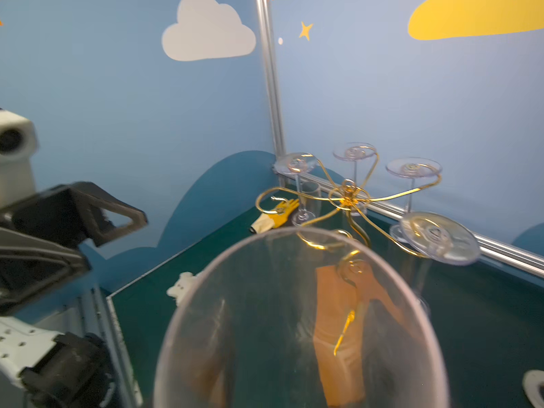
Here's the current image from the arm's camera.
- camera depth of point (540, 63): 34.5cm
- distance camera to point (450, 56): 43.4cm
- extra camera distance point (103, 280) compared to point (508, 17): 38.9cm
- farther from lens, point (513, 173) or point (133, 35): point (133, 35)
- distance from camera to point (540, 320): 42.9cm
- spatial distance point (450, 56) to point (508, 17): 9.8cm
